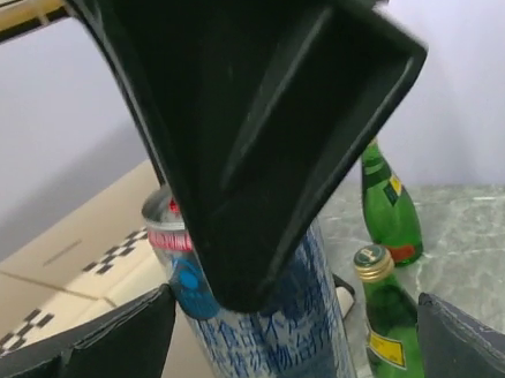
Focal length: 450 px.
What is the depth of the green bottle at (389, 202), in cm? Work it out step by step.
True size ≈ 6.2 cm
Endpoints: (363, 214), (409, 194)
Size in the image = √((409 − 363)² + (214 − 194)²) = 50 px
Distance from the camera = focal length × true size ÷ size in the image = 450 × 6.2 ÷ 50 = 55.8 cm
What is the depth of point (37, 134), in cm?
58.8
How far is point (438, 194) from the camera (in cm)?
72.3
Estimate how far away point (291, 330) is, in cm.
14.1
